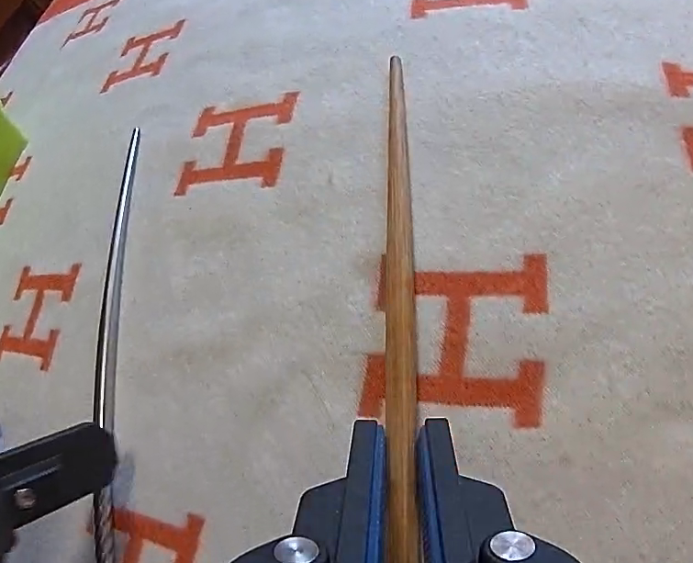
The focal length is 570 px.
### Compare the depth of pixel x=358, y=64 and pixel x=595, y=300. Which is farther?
pixel x=358, y=64

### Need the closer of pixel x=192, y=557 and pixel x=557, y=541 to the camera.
pixel x=557, y=541

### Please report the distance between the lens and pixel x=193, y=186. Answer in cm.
roughly 20.4 cm

